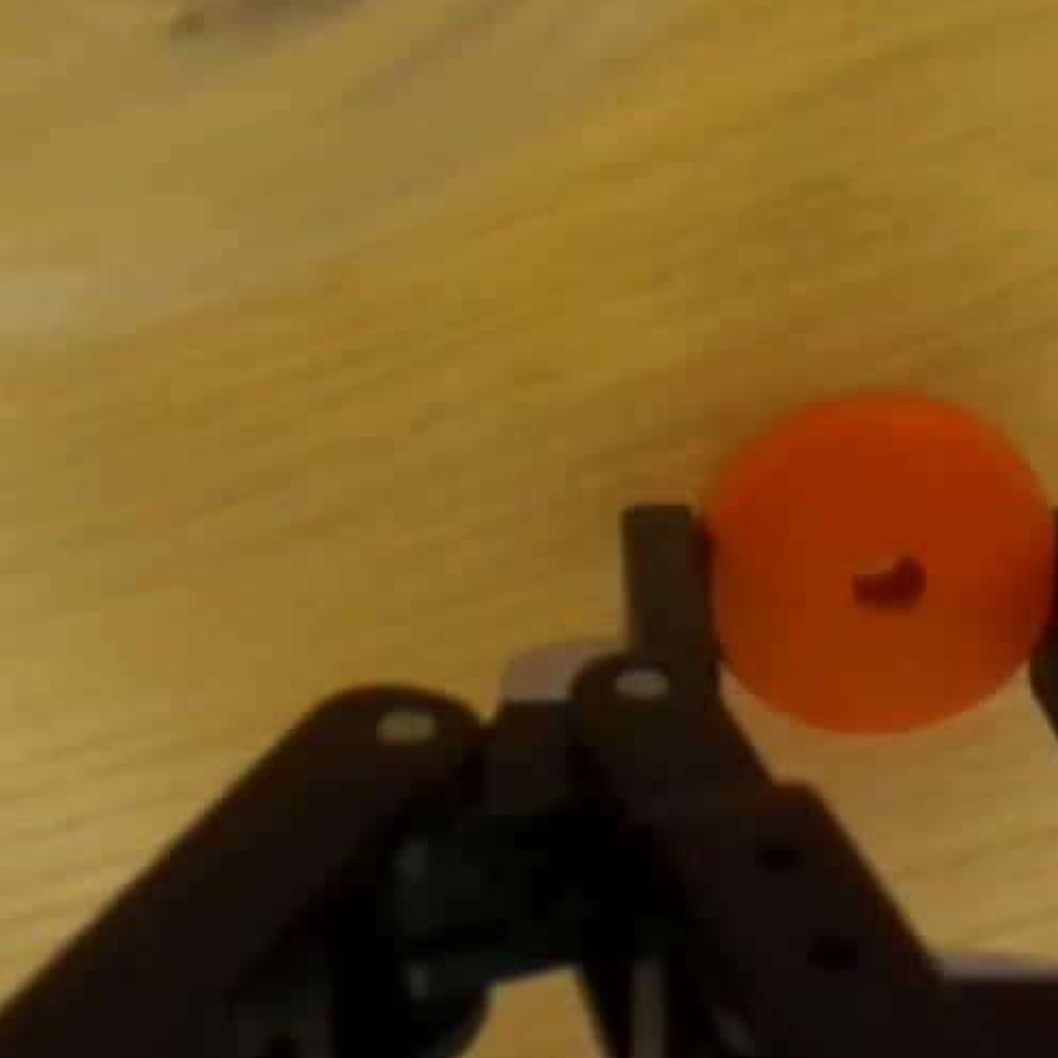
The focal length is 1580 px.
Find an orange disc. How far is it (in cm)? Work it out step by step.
Location: (884, 549)
Edge pixels: (866, 397), (900, 729)
Apparent size = sqrt((900 - 866)^2 + (729 - 397)^2) = 334 px
Physical size ≈ 3.7 cm
Depth = focal length * physical size / apparent size = 1580 * 3.7 / 334 = 17.5 cm
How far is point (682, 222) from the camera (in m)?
0.177
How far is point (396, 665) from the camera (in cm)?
19.3
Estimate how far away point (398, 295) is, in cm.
18.0
